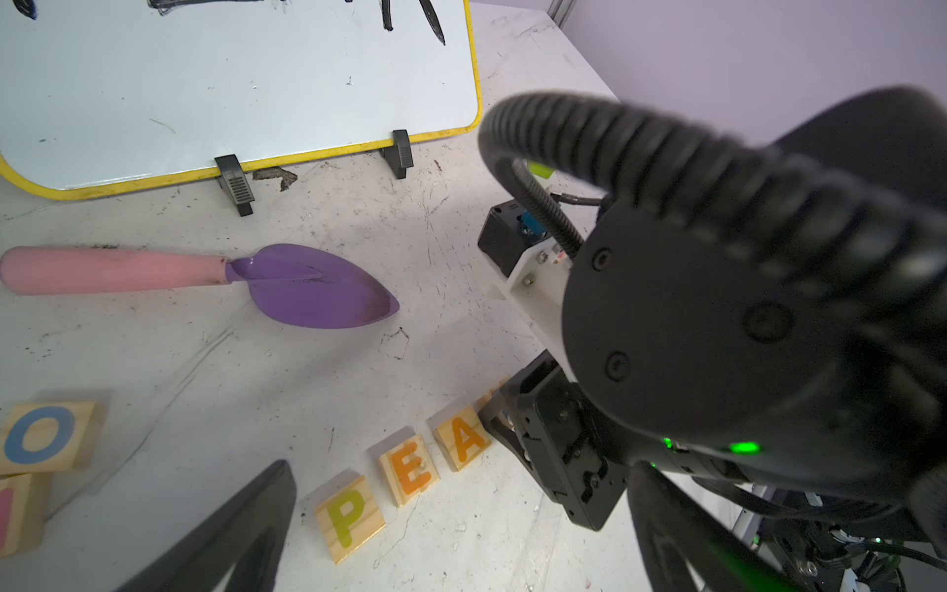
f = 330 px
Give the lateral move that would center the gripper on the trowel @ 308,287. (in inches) 4.1 in to the left.
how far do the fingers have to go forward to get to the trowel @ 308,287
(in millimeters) 136 mm ahead.
